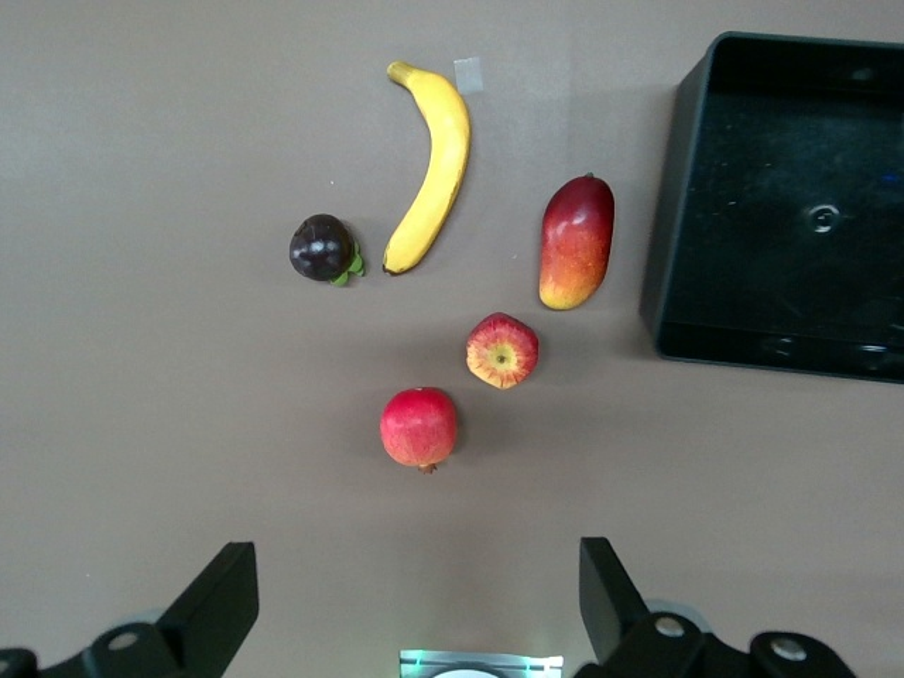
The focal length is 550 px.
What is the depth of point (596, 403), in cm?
56.8
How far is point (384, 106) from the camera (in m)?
0.513
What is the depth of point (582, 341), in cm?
55.3
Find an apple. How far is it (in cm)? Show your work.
Pixel: (502, 351)
Endpoints: (473, 332), (532, 371)
Span in pixels = sqrt((532 - 473)^2 + (371 - 332)^2) = 71 px
Real span ≈ 6.5 cm
Distance from the camera = focal length * real span / span in pixels = 550 * 6.5 / 71 = 50.4 cm
